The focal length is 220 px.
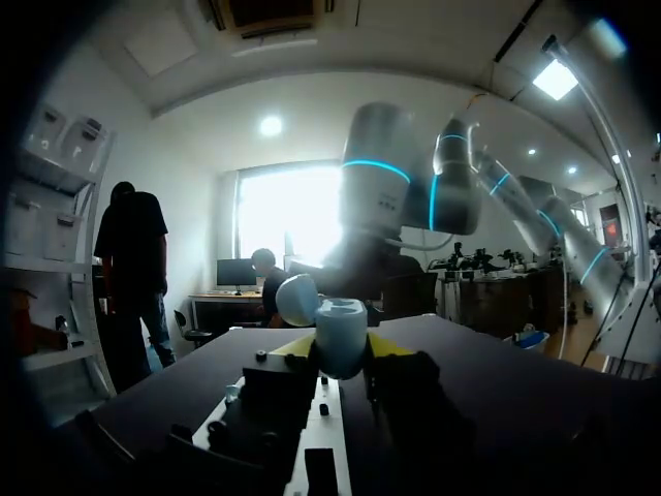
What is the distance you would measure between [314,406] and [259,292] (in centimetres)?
222.6

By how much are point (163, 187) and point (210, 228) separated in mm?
1014

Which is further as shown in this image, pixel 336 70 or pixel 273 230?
pixel 273 230

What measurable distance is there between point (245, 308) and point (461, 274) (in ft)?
7.634

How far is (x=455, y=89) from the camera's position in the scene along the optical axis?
4.770 ft

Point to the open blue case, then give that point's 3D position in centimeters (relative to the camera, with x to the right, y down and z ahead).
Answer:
[340,329], at (0.0, 3.6, 9.9)

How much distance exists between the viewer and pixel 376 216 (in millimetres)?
240

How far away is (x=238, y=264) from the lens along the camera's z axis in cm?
246.1

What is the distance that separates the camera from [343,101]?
174.4 cm

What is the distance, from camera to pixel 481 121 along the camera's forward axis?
1884 mm

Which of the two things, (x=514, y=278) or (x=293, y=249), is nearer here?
(x=514, y=278)

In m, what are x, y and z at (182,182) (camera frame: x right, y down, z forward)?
(-1.797, -0.800, 1.899)

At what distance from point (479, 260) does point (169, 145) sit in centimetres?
332.1

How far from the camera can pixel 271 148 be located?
239.7 centimetres

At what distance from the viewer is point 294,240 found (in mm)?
2780

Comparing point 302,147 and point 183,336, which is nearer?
point 183,336

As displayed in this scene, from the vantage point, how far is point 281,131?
6.909ft

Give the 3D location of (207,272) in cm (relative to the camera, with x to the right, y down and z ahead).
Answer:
(-172.0, 25.3, 242.6)
